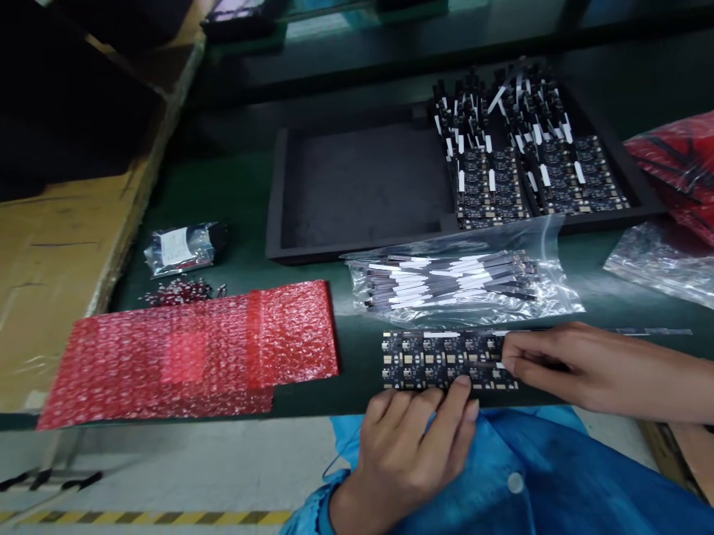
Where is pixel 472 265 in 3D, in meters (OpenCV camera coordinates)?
(0.133, -0.003, 0.250)

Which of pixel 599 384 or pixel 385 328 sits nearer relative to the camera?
pixel 599 384

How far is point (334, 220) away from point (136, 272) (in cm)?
32.2

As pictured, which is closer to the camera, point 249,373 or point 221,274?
point 249,373

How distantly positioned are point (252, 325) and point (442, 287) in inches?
8.99

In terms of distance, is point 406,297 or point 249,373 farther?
point 249,373

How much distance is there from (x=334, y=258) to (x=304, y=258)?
0.037 m

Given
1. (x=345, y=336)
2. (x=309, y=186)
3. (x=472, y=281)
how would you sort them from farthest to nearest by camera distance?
(x=309, y=186), (x=345, y=336), (x=472, y=281)

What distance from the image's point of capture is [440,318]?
24.4cm

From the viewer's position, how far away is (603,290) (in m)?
0.203

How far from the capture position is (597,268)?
0.213 metres

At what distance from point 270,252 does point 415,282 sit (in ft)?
0.567

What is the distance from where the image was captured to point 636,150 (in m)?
0.207

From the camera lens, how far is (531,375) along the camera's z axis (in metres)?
0.161

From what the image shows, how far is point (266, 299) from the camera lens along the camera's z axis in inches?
12.27

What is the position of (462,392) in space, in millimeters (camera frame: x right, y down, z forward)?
(93, 148, 193)

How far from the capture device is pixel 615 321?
0.189 m

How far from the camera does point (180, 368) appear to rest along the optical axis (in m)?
0.323

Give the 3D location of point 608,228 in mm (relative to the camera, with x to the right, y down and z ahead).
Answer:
(310, -64, 232)

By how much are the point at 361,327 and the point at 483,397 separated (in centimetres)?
15.5

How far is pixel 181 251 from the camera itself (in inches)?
14.32

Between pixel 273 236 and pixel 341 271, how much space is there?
9.7 cm

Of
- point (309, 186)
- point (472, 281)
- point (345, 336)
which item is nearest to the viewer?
point (472, 281)
